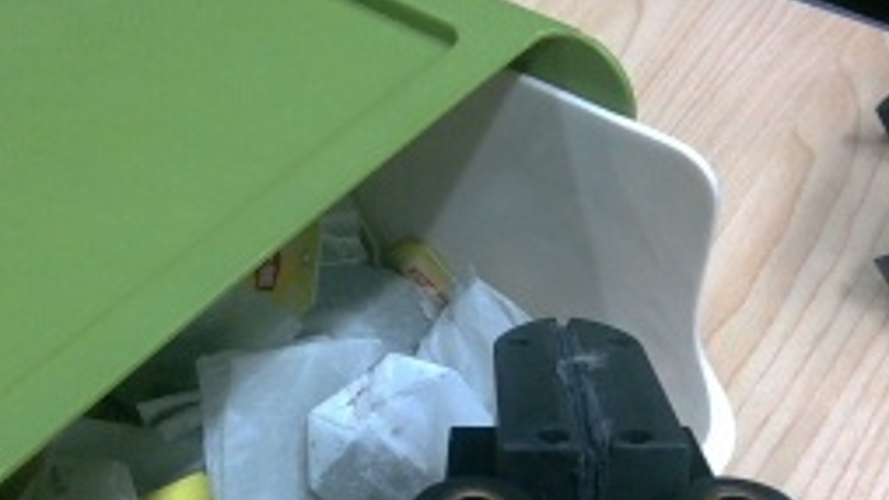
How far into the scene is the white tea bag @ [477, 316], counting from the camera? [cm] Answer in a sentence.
From the lens, the white tea bag @ [477, 316] is about 17.0 cm away.
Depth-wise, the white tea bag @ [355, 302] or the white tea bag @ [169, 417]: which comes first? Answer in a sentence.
Comparing the white tea bag @ [355, 302] and the white tea bag @ [169, 417], the smaller distance from the camera belongs to the white tea bag @ [169, 417].
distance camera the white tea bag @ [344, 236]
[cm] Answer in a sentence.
The distance from the camera to the white tea bag @ [344, 236] is 20.3 cm.
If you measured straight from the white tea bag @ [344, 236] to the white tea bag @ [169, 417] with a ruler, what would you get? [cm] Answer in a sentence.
distance from the white tea bag @ [344, 236] to the white tea bag @ [169, 417] is roughly 6.7 cm
